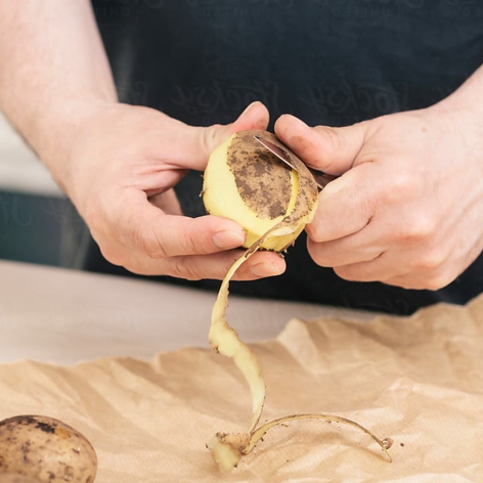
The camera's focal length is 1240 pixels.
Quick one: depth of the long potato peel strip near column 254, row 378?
30.1 in
